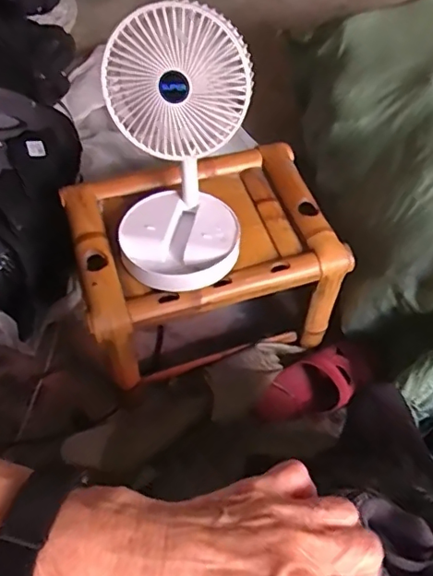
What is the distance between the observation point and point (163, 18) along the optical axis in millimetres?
550

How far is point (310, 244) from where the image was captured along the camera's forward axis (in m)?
0.75

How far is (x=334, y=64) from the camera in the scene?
100.4 centimetres

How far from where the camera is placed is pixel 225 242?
71.6 cm

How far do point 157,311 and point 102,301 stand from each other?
69mm

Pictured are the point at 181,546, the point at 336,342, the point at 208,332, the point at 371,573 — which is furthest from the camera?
the point at 208,332

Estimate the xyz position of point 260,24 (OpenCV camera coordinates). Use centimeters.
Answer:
(14.0, -83.8, 168.8)

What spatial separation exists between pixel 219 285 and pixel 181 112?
22.5 centimetres

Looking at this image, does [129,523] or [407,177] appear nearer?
[129,523]

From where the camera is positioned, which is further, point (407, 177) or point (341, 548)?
point (407, 177)

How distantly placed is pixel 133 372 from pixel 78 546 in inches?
21.09

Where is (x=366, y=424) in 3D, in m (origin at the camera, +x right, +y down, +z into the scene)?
(0.173, 0.158, 0.626)

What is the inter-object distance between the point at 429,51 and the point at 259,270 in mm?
501

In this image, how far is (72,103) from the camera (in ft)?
4.35

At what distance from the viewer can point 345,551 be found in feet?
0.86

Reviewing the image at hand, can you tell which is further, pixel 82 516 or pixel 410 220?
pixel 410 220

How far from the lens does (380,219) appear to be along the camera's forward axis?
78.4cm

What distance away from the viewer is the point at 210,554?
0.24 metres

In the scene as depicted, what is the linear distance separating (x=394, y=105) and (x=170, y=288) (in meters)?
0.49

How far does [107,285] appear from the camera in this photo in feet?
2.25

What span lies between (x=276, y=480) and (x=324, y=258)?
1.577 feet

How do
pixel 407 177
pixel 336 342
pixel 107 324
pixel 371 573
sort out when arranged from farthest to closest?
pixel 336 342 → pixel 407 177 → pixel 107 324 → pixel 371 573

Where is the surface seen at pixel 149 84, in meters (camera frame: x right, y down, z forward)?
(-0.074, -0.223, 0.582)
